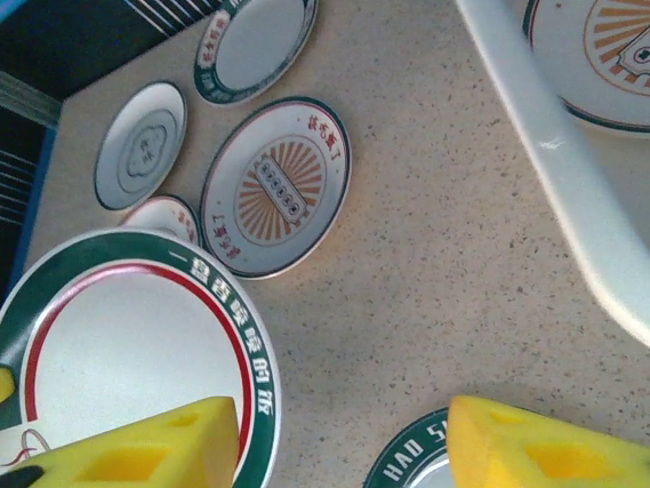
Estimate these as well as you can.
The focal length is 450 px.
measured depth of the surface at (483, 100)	34.0 centimeters.
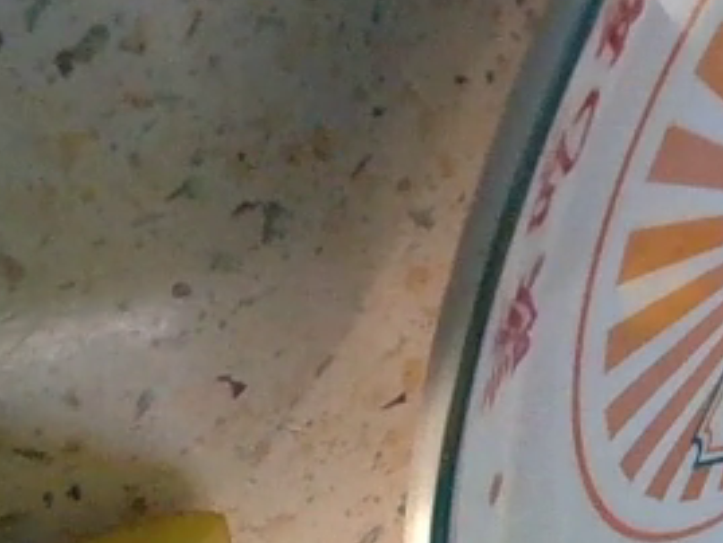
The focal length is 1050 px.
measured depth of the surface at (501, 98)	9.7 centimeters.
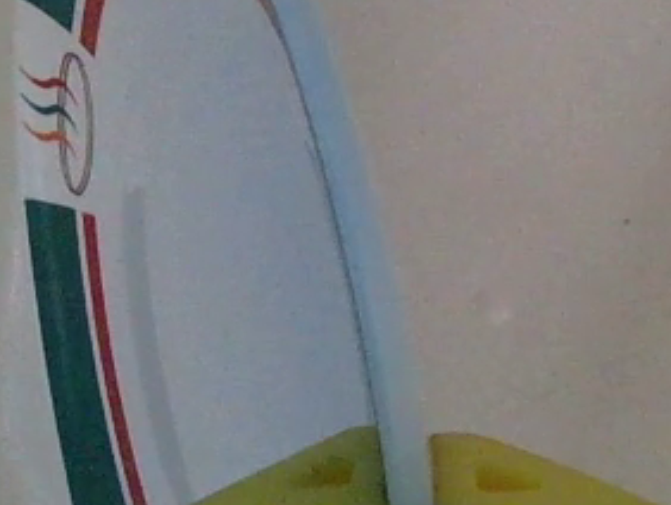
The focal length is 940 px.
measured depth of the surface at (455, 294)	21.8 centimeters.
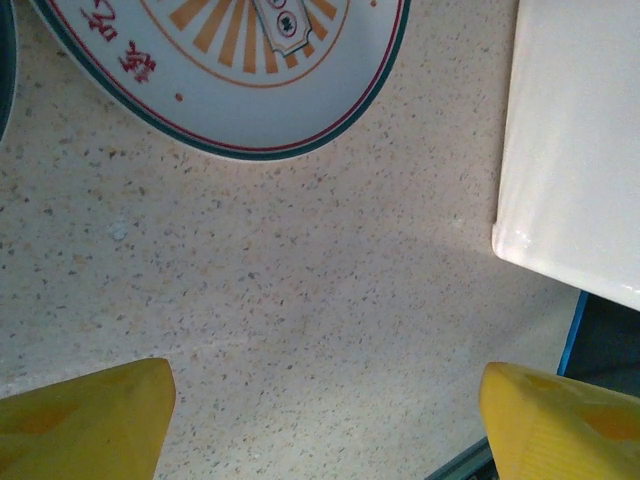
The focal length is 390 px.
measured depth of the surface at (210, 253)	19.5 centimeters.
